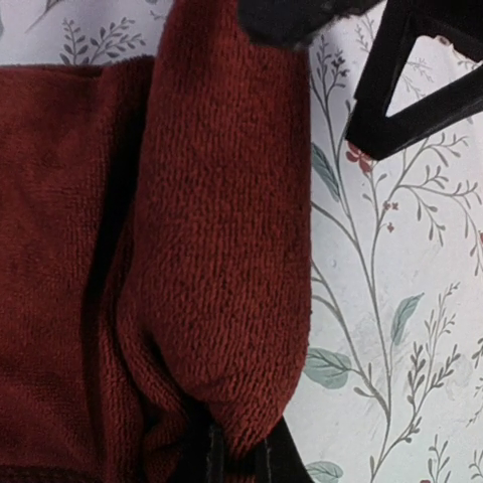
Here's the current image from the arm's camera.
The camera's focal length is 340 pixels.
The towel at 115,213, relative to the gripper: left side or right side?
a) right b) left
b
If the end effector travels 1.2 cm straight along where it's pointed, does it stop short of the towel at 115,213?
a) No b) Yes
b
